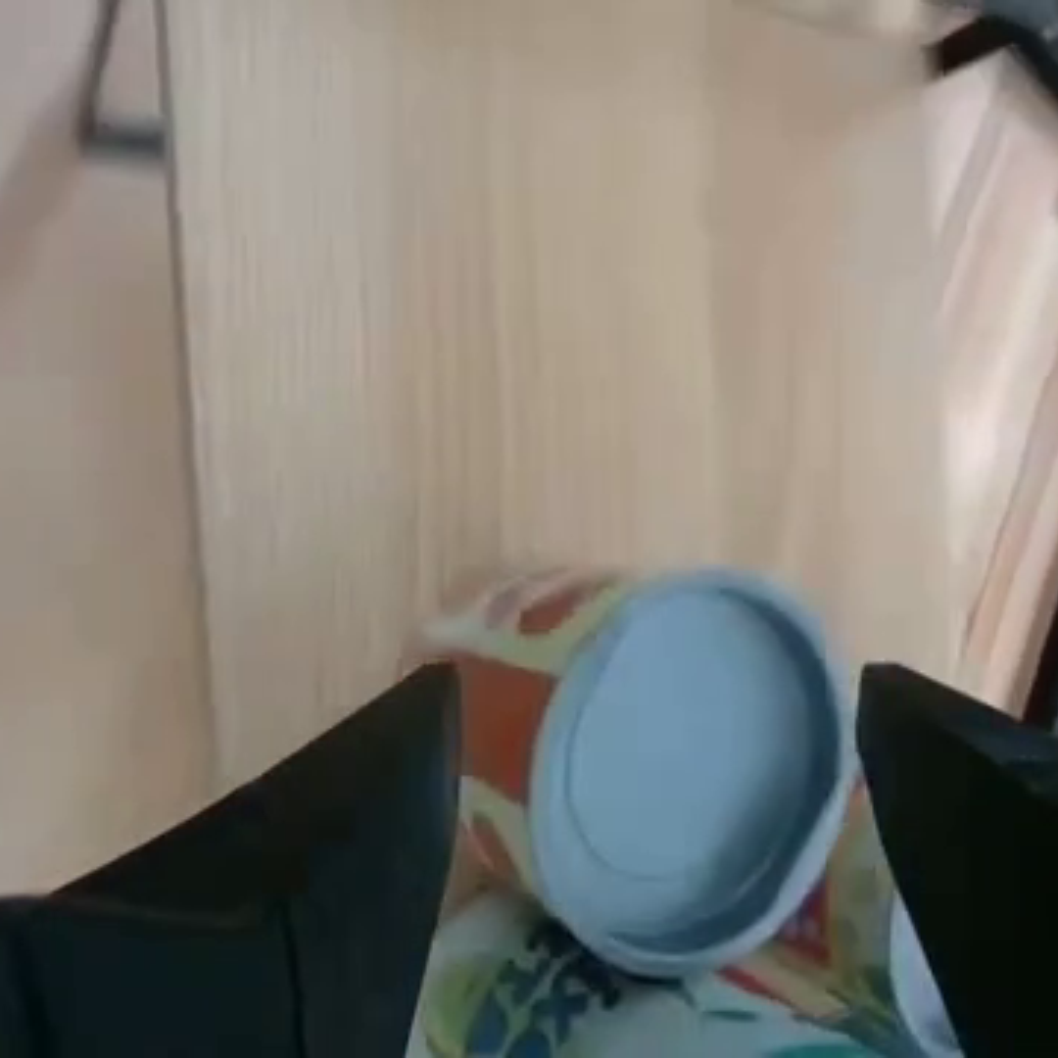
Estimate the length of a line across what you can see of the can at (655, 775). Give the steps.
True size ≈ 6.4 cm
Opposite edges: (619, 574), (691, 970)
Size in pixels = sqrt((691 - 619)^2 + (970 - 574)^2) = 402 px
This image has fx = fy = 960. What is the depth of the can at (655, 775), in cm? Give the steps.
Depth = focal length * true size / size in pixels = 960 * 6.4 / 402 = 15.3 cm
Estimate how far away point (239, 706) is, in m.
0.17
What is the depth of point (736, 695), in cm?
16.5
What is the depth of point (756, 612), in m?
0.16
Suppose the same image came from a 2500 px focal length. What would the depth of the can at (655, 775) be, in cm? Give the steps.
Depth = focal length * true size / size in pixels = 2500 * 6.4 / 402 = 39.8 cm
